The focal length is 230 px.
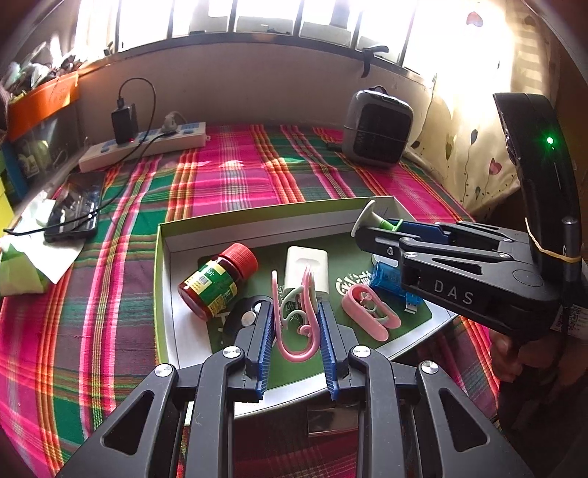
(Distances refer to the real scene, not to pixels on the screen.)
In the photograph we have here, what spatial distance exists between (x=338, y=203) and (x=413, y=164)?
1.193ft

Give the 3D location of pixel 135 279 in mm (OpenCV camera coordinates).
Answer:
(-136, 26, 159)

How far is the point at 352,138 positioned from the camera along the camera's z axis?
335mm

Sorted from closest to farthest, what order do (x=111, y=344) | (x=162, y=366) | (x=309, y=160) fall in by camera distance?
(x=162, y=366), (x=111, y=344), (x=309, y=160)

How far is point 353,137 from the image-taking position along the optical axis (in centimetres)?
33.2

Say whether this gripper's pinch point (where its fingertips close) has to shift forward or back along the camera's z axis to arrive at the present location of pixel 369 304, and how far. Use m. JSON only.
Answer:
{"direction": "forward", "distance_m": 0.033}

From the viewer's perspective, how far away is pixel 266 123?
0.46 metres

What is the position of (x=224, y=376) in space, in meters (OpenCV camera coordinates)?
(-0.023, 0.042, 0.064)

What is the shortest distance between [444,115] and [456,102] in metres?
0.06

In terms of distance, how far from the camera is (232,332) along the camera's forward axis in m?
0.14

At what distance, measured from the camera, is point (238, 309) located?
0.14 metres

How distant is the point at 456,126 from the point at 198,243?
641 millimetres

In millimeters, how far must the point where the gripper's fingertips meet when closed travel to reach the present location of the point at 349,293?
52

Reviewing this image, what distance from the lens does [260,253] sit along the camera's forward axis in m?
0.20

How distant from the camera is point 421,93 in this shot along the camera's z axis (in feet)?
1.44

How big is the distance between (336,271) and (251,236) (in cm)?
8.1

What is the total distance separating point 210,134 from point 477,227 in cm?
44.2

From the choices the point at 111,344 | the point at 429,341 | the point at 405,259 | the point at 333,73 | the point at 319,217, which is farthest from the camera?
the point at 333,73

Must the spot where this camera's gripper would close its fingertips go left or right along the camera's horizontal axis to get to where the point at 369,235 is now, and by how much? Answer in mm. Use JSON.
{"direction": "right", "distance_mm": 54}

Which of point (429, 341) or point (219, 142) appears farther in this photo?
point (219, 142)

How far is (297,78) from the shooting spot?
396 millimetres

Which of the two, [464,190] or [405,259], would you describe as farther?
[464,190]

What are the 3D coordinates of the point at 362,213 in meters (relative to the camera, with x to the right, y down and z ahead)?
(0.051, -0.027, 0.159)

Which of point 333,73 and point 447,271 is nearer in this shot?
point 447,271

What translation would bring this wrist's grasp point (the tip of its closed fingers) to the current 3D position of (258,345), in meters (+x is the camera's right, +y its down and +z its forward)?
(-0.013, 0.003, -0.048)

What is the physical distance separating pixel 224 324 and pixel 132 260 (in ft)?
0.37

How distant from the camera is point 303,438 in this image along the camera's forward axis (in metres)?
0.10
